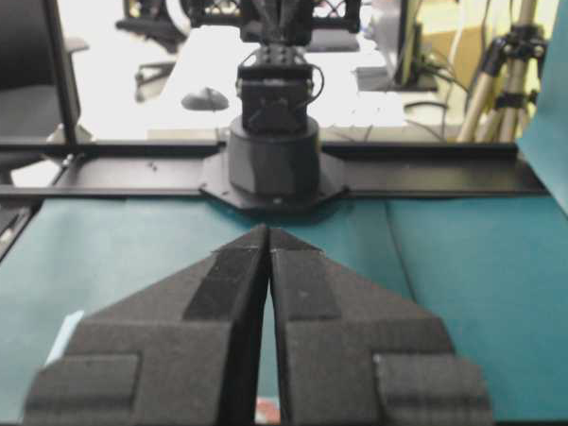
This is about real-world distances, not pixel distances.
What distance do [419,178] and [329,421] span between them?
29.90 inches

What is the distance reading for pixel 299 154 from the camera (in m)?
0.691

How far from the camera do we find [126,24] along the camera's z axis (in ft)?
10.213

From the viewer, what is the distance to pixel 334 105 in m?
1.219

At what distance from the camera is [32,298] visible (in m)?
0.605

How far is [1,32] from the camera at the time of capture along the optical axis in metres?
1.673

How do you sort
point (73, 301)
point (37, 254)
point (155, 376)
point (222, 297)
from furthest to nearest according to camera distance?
point (37, 254), point (73, 301), point (222, 297), point (155, 376)

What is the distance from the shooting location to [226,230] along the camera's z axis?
70.4cm

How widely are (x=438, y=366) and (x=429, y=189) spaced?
0.728m

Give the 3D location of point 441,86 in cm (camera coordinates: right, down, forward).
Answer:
(36.3, -29.1, 142.1)

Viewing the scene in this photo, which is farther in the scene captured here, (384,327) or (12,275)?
(12,275)

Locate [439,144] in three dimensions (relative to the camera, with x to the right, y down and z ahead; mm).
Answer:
(222, -97, 878)

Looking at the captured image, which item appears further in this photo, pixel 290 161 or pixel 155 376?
pixel 290 161

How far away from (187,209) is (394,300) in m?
0.662

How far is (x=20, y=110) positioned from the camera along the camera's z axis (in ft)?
5.283

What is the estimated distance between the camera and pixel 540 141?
2.595ft

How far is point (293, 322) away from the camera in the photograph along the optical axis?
92 mm

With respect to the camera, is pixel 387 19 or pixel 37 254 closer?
pixel 37 254

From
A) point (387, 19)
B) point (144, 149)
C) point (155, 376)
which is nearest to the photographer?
point (155, 376)

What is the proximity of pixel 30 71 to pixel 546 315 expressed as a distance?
1.602 m

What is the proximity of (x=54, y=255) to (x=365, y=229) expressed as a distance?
34.3 centimetres

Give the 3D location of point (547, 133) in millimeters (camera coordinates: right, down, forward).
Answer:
(329, -99, 772)

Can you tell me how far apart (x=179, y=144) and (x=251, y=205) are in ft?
0.756
